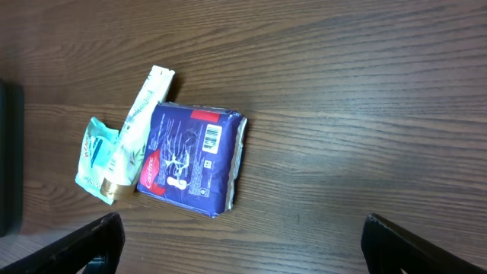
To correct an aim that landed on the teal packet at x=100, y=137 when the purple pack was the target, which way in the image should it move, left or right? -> right
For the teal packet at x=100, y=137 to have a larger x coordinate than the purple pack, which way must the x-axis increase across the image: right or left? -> left
